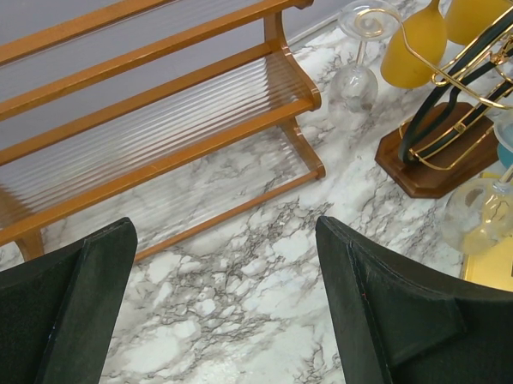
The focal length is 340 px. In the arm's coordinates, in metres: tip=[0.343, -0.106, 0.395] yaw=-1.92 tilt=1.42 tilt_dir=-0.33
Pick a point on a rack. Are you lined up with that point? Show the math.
Rack: pixel (52, 176)
Spot straight below the gripper: (262, 333)
Gap right in the image ≈ -0.274 m
Gap up in the image ≈ 0.185 m
Image right, in the arm's axes = (cos(yaw), sin(yaw)) = (cos(-1.92), sin(-1.92)) = (-0.342, -0.940)
Image up, in the arm's axes = (-sin(yaw), cos(yaw)) = (0.940, -0.342)
Move = gap right × image right + gap up × image up = -0.274 × (-0.342, -0.940) + 0.185 × (0.940, -0.342) = (0.268, 0.194) m
Target = tip + move = (0.343, -0.106) + (0.268, 0.194) = (0.611, 0.088) m
Distance to move = √(0.268² + 0.194²) = 0.331 m
Lined up (within 0.02 m)? 0.331 ≥ 0.02, so no
